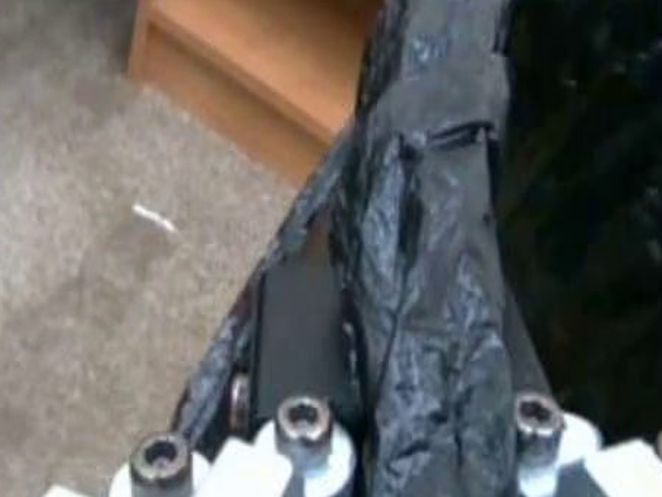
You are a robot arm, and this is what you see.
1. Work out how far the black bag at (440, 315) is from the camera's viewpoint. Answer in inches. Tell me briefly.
4.0 in from the camera.
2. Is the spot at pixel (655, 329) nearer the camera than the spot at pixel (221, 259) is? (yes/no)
yes
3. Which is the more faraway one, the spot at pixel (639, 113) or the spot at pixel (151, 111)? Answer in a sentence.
I think the spot at pixel (151, 111).
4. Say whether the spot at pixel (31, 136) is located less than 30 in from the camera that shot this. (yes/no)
yes
